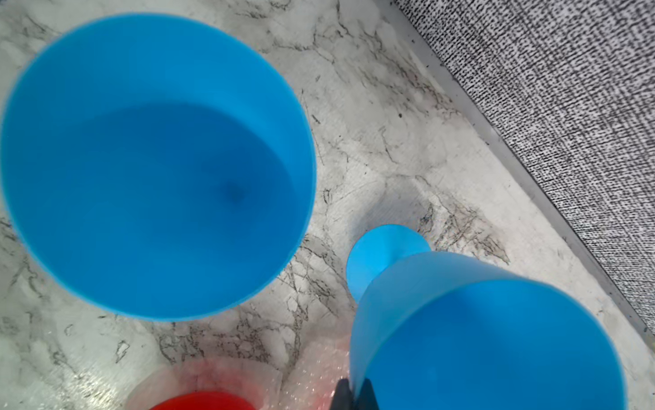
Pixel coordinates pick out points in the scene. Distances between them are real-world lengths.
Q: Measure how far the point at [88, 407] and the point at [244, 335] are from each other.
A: It's about 12.0 centimetres.
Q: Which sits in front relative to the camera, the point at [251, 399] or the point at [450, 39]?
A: The point at [251, 399] is closer to the camera.
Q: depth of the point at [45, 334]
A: Roughly 22.7 centimetres from the viewpoint.
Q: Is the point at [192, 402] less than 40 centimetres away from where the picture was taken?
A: yes
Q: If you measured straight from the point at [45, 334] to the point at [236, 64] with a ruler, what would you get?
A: That's roughly 25.3 centimetres.
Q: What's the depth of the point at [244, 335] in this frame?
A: Depth: 25.2 centimetres.
